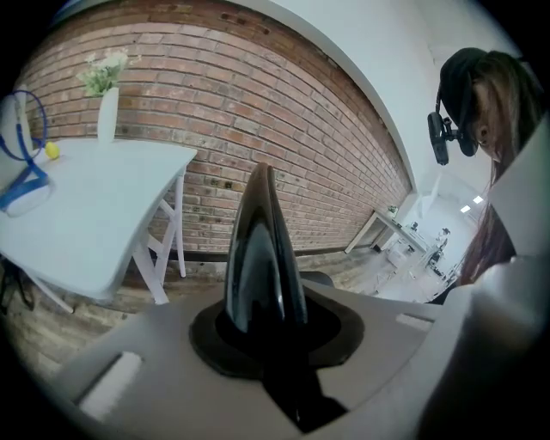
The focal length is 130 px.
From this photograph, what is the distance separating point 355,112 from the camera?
60.2cm

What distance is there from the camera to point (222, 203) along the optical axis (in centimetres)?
66.9

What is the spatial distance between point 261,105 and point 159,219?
76.6cm

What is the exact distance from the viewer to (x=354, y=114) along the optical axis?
2.008ft

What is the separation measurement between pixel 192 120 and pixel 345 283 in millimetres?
1720

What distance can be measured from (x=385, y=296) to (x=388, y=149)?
1.693 meters

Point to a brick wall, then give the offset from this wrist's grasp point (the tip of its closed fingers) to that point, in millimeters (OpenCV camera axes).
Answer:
(258, 111), offset (-78, -514, 362)

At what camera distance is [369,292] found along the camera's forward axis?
3.835 feet

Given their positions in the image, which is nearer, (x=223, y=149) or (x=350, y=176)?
(x=223, y=149)

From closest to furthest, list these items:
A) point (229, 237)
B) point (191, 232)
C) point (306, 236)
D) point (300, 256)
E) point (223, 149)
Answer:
point (223, 149) < point (191, 232) < point (229, 237) < point (306, 236) < point (300, 256)

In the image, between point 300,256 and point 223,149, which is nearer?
point 223,149

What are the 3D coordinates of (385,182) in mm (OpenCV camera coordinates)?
(1254, -389, 1182)

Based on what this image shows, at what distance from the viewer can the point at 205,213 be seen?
2.184 feet

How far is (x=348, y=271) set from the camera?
1.384 meters

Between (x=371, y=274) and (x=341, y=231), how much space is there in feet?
2.912

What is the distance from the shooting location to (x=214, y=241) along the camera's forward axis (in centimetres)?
80.0

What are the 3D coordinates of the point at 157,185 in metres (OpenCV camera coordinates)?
(-0.195, -0.053, 0.171)

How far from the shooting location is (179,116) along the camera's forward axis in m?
0.367
